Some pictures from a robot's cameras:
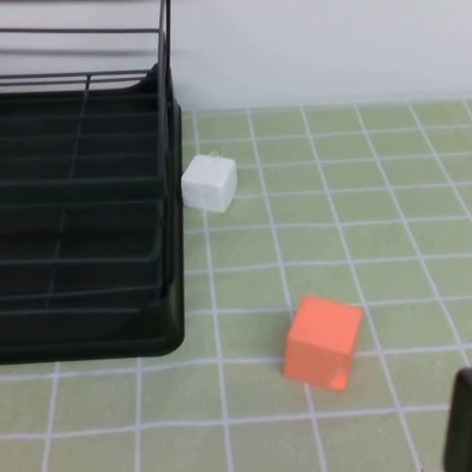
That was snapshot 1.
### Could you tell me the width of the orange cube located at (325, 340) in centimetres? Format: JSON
{"answer_cm": 3.6}

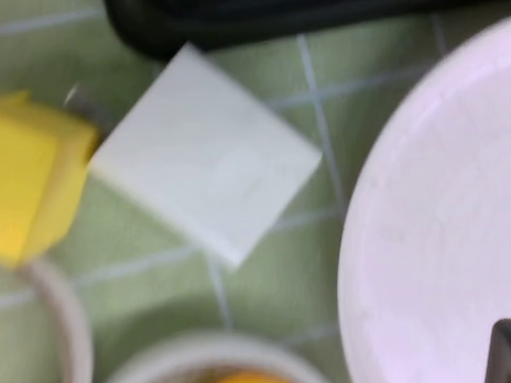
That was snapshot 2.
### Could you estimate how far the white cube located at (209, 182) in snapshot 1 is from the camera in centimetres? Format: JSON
{"answer_cm": 50.7}

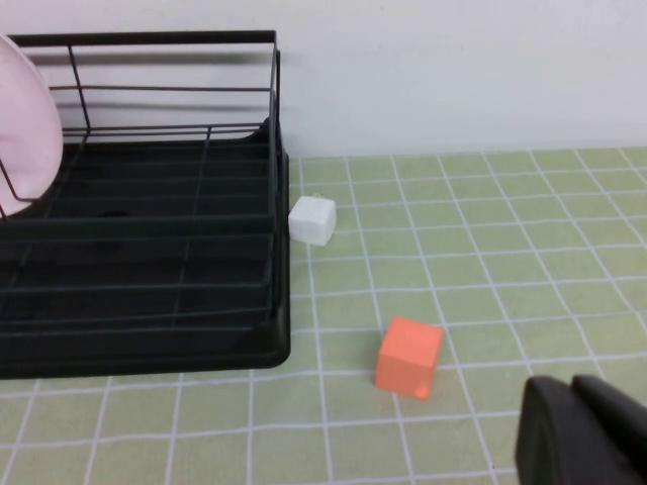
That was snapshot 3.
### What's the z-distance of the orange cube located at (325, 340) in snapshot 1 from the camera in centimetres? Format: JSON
{"answer_cm": 38.5}

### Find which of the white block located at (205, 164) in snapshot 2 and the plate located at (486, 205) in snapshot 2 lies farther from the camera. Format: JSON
{"answer": "plate"}

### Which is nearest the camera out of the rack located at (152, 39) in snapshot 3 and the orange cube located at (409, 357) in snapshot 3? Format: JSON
{"answer": "orange cube"}

